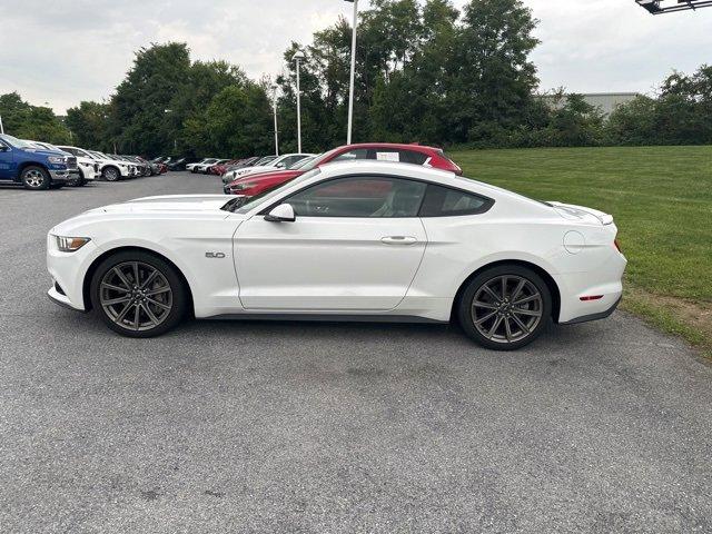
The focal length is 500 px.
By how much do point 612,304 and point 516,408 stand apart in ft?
5.16

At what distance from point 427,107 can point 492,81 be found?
644 cm

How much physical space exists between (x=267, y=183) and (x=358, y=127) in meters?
44.6

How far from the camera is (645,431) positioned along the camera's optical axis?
3.01m

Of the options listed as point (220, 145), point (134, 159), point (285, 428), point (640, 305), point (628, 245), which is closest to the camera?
point (285, 428)

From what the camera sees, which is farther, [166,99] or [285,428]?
[166,99]

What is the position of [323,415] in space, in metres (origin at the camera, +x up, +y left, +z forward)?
(-0.91, 0.20, 3.05)

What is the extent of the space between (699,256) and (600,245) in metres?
4.04

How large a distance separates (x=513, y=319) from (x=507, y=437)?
1.41m

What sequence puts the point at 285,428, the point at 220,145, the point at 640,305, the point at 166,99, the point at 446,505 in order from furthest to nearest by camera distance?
the point at 166,99
the point at 220,145
the point at 640,305
the point at 285,428
the point at 446,505

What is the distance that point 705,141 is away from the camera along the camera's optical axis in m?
35.7

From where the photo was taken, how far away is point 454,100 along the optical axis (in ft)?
155

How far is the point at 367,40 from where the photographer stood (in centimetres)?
5628

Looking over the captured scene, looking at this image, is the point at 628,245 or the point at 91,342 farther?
the point at 628,245

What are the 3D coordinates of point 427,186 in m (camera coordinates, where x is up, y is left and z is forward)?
(0.66, -0.59, 4.10)

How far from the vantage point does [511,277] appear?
4.05 m

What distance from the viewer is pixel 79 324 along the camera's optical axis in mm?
4348

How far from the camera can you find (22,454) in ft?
8.40

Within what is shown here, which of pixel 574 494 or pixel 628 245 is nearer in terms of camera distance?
pixel 574 494

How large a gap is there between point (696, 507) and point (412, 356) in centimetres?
203

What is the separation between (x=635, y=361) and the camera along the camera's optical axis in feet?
13.3

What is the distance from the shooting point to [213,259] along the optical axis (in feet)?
13.0

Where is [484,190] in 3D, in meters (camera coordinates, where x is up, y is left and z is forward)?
(0.63, -1.07, 4.16)
